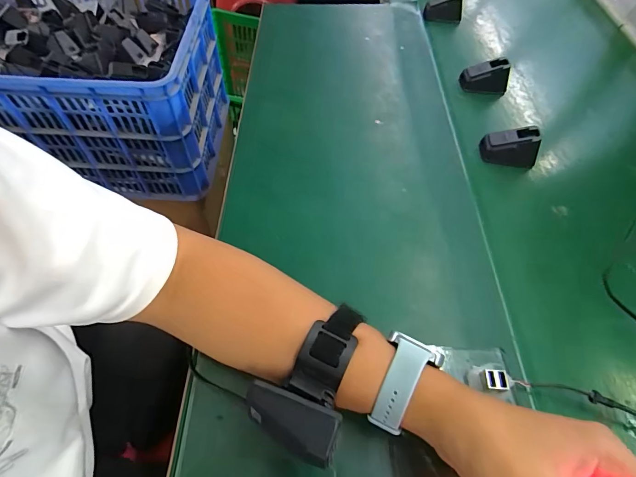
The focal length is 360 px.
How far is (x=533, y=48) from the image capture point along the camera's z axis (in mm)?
1142

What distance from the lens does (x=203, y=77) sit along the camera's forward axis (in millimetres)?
805

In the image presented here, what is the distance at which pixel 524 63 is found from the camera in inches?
47.87

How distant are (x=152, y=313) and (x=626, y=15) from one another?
992 mm

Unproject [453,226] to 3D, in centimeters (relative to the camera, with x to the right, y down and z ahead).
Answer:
(15.1, -1.4, 40.1)

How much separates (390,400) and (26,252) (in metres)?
0.24

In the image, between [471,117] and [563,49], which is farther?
[563,49]

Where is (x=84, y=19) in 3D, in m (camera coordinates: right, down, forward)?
(-0.500, -0.468, 0.769)

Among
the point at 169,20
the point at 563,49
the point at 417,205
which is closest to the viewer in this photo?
the point at 417,205

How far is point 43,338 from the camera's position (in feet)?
0.96

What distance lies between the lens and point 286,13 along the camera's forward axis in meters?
0.69

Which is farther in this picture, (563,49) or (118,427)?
(563,49)

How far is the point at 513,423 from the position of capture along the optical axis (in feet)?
0.69

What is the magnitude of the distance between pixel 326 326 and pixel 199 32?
0.73 meters

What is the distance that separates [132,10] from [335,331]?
889 mm

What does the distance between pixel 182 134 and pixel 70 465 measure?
21.11 inches

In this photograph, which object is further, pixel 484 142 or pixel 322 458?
pixel 484 142

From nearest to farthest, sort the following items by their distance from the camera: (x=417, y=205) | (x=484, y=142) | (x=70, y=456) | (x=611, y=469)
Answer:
1. (x=611, y=469)
2. (x=70, y=456)
3. (x=417, y=205)
4. (x=484, y=142)

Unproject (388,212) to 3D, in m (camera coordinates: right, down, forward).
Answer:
(0.082, -0.030, 0.421)

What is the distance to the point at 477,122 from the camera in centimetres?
52.2

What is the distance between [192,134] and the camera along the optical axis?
0.71m

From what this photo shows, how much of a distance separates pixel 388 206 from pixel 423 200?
4.2cm

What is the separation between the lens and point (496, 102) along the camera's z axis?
0.54 metres
